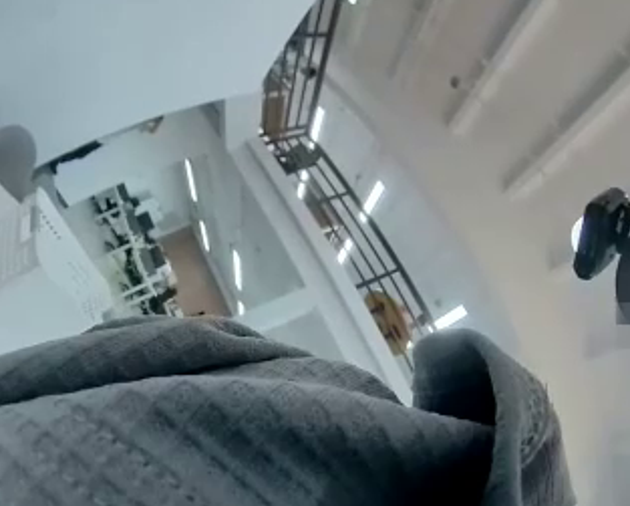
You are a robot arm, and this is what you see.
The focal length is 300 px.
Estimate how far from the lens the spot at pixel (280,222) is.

378.7 cm

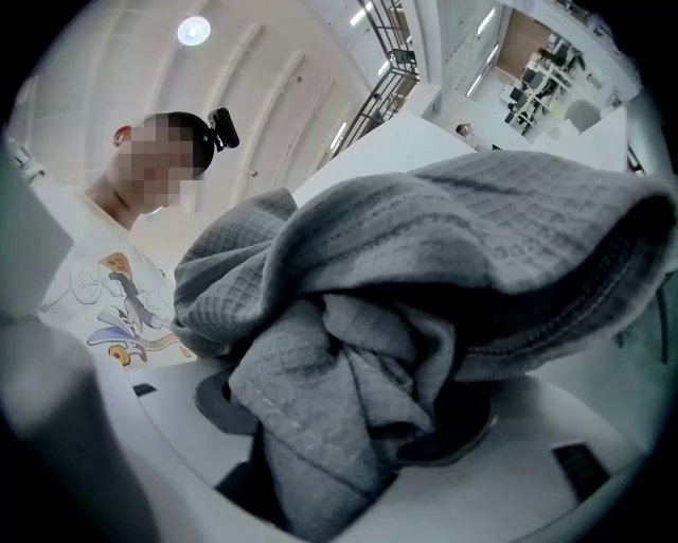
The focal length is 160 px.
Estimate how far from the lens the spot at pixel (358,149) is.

173.2 cm

